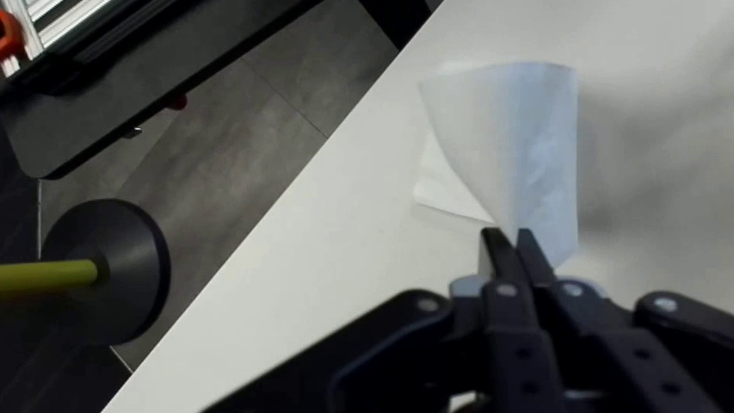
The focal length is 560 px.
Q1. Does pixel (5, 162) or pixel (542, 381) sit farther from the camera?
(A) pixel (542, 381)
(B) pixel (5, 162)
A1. (B) pixel (5, 162)

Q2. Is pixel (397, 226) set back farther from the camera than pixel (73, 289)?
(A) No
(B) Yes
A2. (A) No

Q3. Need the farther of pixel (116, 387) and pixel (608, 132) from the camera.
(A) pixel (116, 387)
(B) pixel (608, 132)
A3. (A) pixel (116, 387)

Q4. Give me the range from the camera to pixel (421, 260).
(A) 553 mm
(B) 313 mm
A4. (B) 313 mm

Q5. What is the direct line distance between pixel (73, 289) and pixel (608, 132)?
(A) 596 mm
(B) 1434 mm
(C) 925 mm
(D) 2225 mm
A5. (B) 1434 mm

